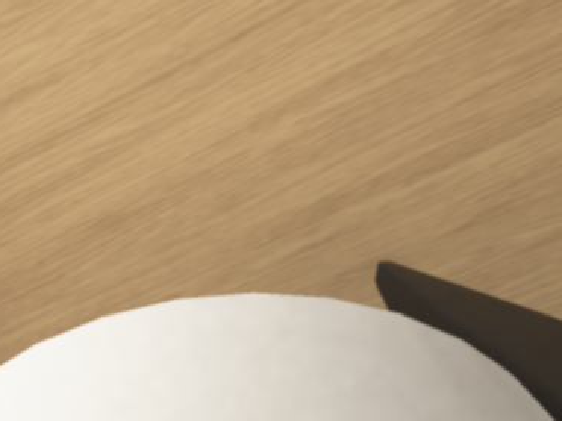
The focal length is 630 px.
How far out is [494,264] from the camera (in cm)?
48.4

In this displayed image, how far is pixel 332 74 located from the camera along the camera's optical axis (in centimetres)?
40.1

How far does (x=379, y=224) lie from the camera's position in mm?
453

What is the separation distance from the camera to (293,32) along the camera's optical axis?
0.39 metres

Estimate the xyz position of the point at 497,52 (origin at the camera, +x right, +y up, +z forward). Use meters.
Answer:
(0.124, 0.093, 0.415)

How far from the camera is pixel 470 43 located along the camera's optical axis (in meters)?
0.41

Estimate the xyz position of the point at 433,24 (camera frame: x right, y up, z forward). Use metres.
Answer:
(0.085, 0.107, 0.400)

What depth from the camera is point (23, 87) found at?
366 mm

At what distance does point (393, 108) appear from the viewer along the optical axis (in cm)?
41.8

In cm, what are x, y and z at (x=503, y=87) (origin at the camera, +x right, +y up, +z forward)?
(13.1, 7.4, 42.6)

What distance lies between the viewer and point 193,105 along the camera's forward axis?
1.286ft

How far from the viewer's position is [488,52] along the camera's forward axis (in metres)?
0.41
